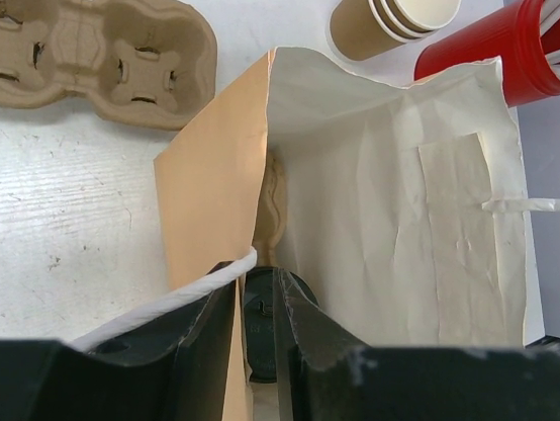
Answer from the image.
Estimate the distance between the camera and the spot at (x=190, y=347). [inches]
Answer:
2.8 in
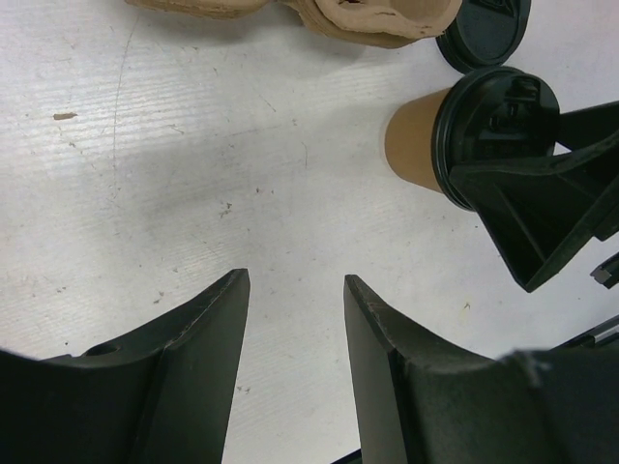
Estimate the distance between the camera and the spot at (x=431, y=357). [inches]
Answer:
2.8 in
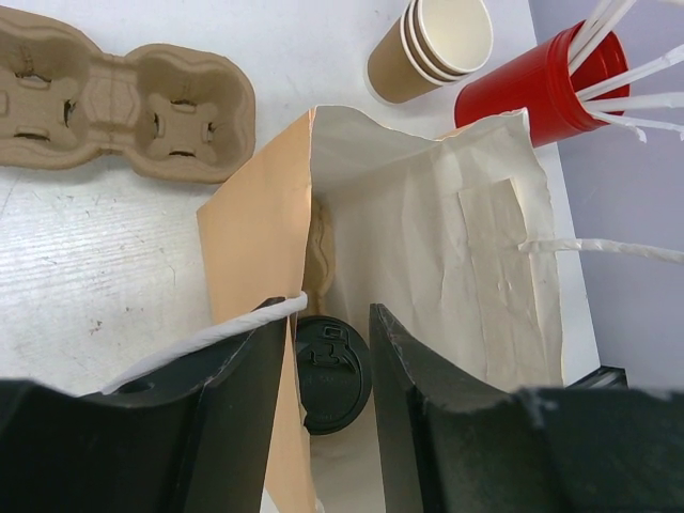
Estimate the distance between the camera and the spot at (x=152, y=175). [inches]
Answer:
12.5 in
